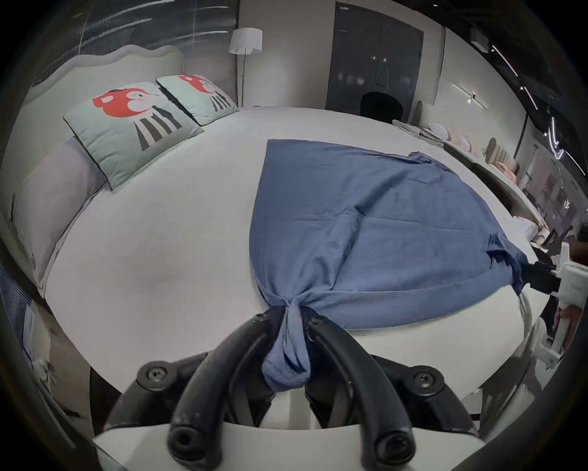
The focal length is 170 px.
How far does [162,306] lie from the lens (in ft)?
0.448

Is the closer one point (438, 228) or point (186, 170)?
point (438, 228)

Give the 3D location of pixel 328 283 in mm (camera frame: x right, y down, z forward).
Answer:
(32, 45, 158)

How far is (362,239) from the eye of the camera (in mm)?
199

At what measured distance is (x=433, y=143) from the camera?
2.671 feet

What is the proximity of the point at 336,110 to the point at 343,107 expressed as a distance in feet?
0.422

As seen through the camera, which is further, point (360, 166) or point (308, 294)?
point (360, 166)

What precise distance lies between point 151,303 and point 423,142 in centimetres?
129.9

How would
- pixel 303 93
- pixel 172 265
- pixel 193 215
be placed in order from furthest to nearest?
1. pixel 303 93
2. pixel 193 215
3. pixel 172 265

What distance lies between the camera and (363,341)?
0.428ft

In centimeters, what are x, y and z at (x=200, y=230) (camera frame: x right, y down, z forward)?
(-12.1, -0.7, 20.3)

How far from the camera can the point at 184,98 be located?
0.542 metres

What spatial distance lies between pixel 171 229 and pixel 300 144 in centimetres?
34.5

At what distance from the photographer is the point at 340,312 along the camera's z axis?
14.0cm

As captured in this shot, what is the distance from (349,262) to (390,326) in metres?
0.078

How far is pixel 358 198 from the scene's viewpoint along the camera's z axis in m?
0.249

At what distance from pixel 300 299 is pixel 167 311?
13.6cm

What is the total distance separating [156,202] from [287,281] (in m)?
0.269

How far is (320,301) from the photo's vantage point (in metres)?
0.144

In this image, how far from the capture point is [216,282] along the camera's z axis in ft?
0.532

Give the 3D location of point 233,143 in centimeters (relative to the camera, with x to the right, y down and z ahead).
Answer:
(-16.4, -24.7, 41.2)

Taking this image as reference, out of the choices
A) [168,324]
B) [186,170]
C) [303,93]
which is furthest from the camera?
[303,93]

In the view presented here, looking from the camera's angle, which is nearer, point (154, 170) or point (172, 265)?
point (172, 265)
